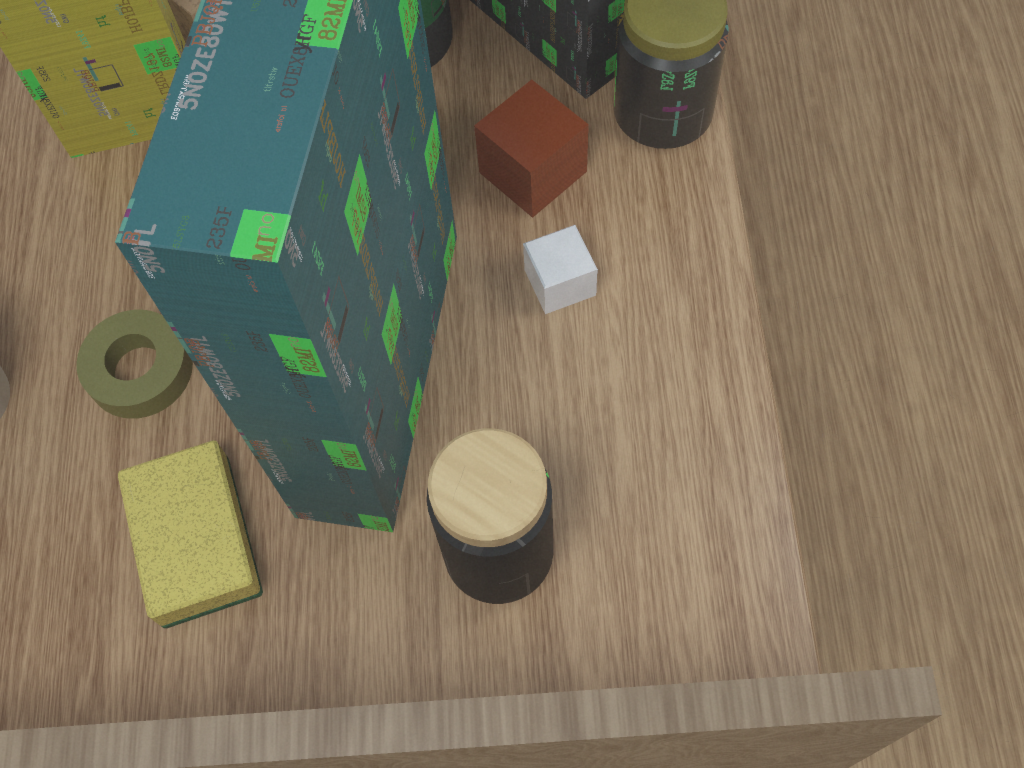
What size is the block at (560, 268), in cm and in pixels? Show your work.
Physical size ≈ 4.6 cm
Edges: (548, 235), (573, 303)
Size in pixels = √((573 − 548)² + (303 − 235)²) = 72 px
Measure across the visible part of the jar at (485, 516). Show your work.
Physical size ≈ 6.1 cm
Edges: (430, 516), (552, 516)
Size in pixels = 552 − 430 = 122 px
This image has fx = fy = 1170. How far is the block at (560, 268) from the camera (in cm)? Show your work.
Distance = focal length × physical size / size in pixels = 1170 × 4.6 / 72 = 74.8 cm
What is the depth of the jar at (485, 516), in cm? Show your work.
Distance = focal length × physical size / size in pixels = 1170 × 6.1 / 122 = 58.5 cm
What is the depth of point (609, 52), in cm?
78.9
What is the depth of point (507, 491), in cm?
56.8
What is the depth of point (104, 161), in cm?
80.7
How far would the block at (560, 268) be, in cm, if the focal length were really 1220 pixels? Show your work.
Distance = focal length × physical size / size in pixels = 1220 × 4.6 / 72 = 77.9 cm
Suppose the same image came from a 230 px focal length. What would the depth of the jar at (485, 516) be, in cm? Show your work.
Distance = focal length × physical size / size in pixels = 230 × 6.1 / 122 = 11.5 cm
